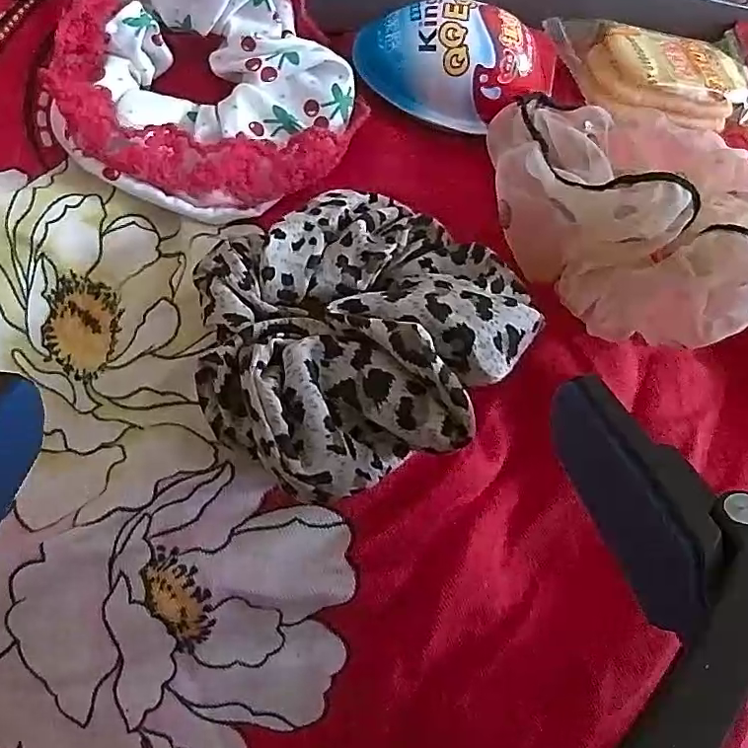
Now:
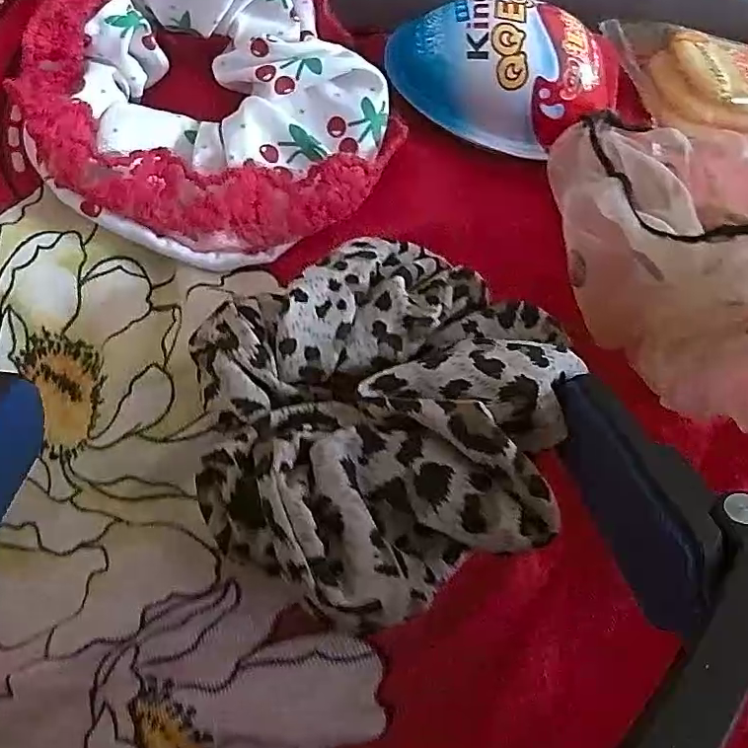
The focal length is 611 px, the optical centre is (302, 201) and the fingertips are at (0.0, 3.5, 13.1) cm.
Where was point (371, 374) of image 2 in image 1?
[337, 298]
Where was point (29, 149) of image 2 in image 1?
[56, 127]
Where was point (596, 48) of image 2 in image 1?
[531, 41]
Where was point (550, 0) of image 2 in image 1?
[493, 1]
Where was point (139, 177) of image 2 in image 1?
[152, 146]
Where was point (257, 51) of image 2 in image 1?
[246, 47]
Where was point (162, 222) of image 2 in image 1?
[170, 183]
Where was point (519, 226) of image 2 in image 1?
[460, 184]
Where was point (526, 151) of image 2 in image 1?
[469, 127]
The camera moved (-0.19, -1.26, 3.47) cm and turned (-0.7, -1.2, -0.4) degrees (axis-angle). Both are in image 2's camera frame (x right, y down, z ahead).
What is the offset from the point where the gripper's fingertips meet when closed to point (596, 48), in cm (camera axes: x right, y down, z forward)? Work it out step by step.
In image 1: (531, 41)
Lens distortion: too large to triangulate
Estimated depth ≈ 15.7 cm
Right of the camera ≈ 8.4 cm
Down from the camera ≈ -4.4 cm
Offset = (right, down, depth) - fingertips = (8.4, -4.4, 15.7) - (0.0, 3.5, 13.1) = (8.4, -7.9, 2.6) cm
Is that point where the fingertips would close? no
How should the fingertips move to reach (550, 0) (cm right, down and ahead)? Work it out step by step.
In image 1: (493, 1)
Lens distortion: too large to triangulate
Estimated depth ≈ 19.0 cm
Right of the camera ≈ 8.5 cm
Down from the camera ≈ -6.9 cm
Offset = (right, down, depth) - fingertips = (8.5, -6.9, 19.0) - (0.0, 3.5, 13.1) = (8.5, -10.4, 5.9) cm
Is that point where the fingertips would close? no
